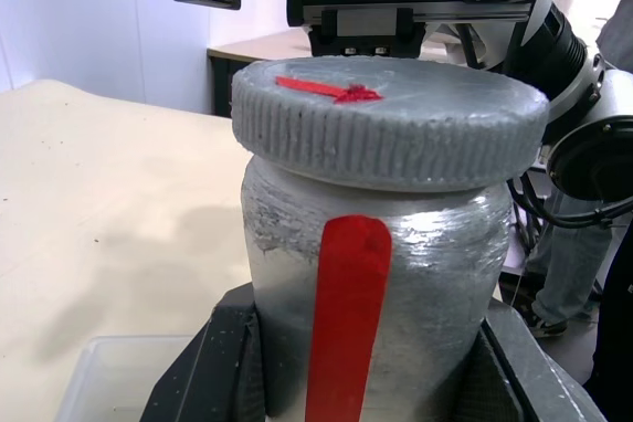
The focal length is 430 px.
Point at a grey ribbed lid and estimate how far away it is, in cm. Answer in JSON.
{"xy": [450, 127], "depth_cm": 5.4}
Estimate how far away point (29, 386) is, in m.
0.263
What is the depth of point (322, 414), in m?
0.072
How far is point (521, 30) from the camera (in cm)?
22.5
